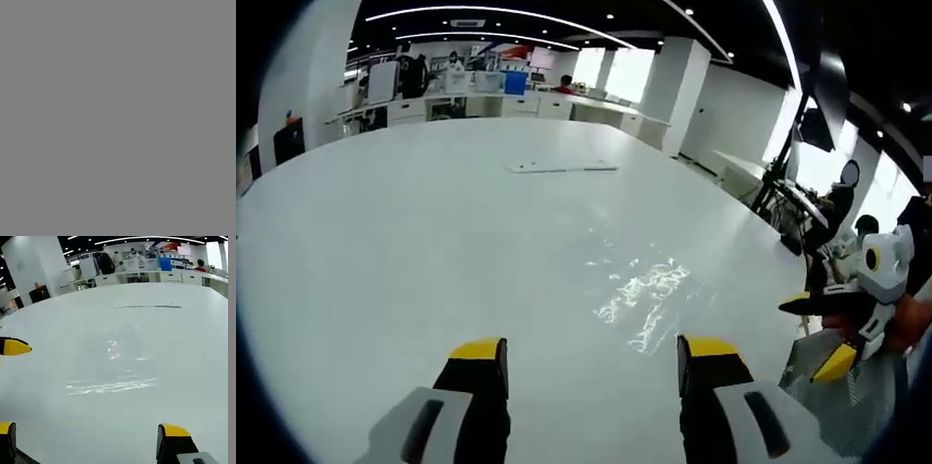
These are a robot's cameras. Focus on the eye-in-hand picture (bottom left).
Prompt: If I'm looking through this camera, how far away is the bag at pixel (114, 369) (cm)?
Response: 27.2 cm.

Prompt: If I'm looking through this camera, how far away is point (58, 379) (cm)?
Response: 26.8 cm.

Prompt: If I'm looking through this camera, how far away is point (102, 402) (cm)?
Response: 21.2 cm.

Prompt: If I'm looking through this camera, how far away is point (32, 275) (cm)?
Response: 210.5 cm.

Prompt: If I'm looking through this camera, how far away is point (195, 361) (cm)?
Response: 25.4 cm.

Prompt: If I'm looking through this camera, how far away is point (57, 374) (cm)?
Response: 28.1 cm.

